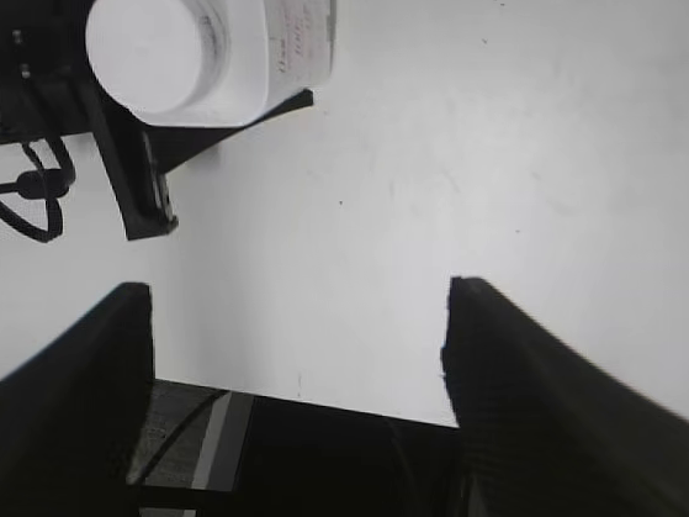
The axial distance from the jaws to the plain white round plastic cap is 82 mm.
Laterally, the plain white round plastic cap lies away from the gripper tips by 43 mm left.
